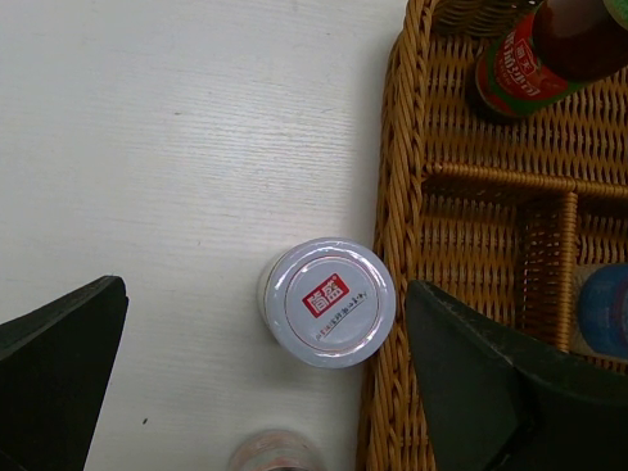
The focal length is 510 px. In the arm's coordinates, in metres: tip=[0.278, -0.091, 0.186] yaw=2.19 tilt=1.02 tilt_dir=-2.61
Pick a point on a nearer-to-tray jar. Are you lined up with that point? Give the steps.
Nearer-to-tray jar: at (328, 302)
Where the gripper would land, going straight down: (236, 294)
Offset right in the image ≈ 0.038 m
Offset up in the image ≈ -0.004 m
Image right, in the arm's axes = (cos(yaw), sin(yaw)) = (cos(2.19), sin(2.19)) = (-0.580, 0.814)
Image up, in the arm's axes = (-sin(yaw), cos(yaw)) = (-0.814, -0.580)
Move = offset right · image right + offset up · image up = 0.038 · (-0.580, 0.814) + (-0.004) · (-0.814, -0.580) = (-0.019, 0.033) m
New position = tip + move = (0.278, -0.091) + (-0.019, 0.033) = (0.259, -0.058) m
Length of the move = √((-0.019)² + 0.033²) = 0.038 m
Lined up (within 0.02 m)? 0.038 ≥ 0.02, so no
